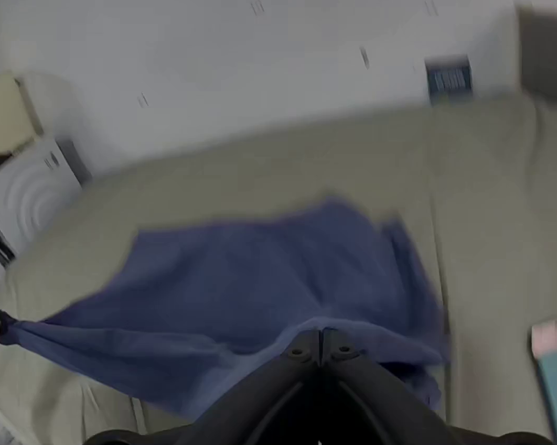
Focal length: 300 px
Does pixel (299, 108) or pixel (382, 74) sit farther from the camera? pixel (299, 108)
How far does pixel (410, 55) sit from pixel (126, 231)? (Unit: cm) 110.7 cm
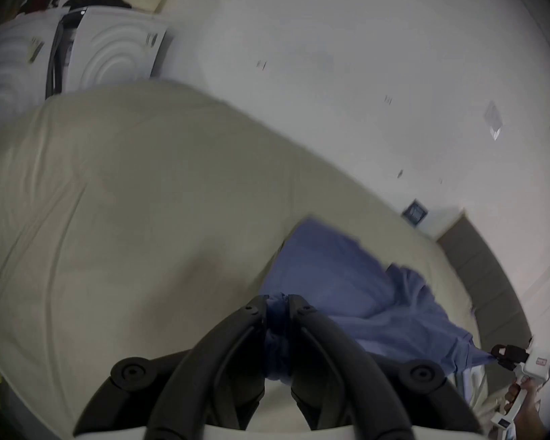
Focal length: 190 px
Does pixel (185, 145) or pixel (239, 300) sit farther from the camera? pixel (185, 145)
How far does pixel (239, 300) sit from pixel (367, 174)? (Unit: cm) 110.0 cm
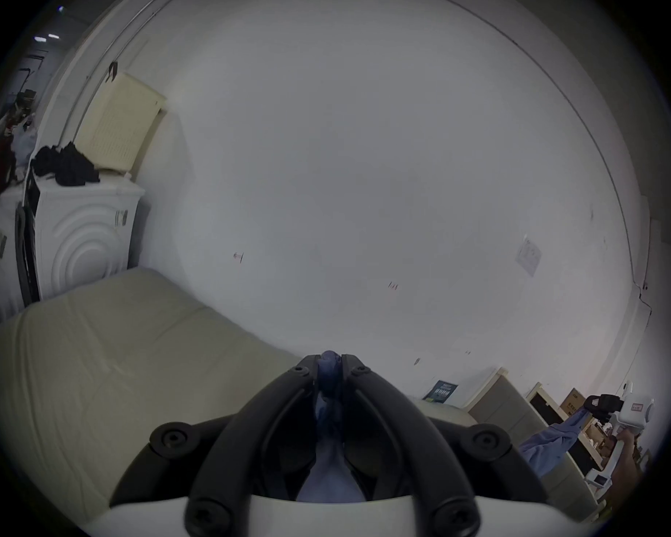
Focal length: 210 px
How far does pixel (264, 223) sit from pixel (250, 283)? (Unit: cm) 26.9 cm
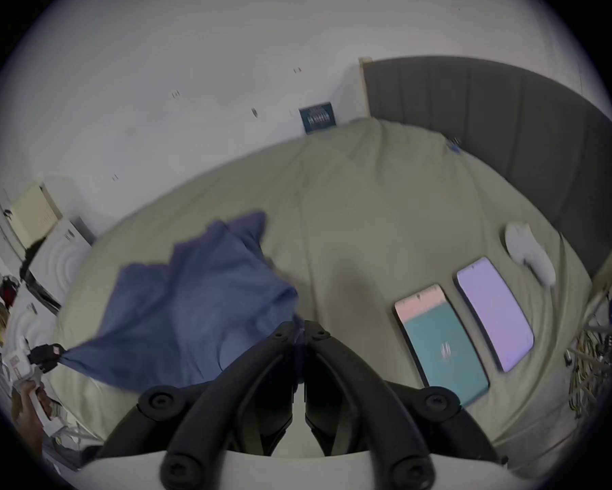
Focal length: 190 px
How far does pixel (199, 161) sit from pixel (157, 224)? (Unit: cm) 51.1 cm
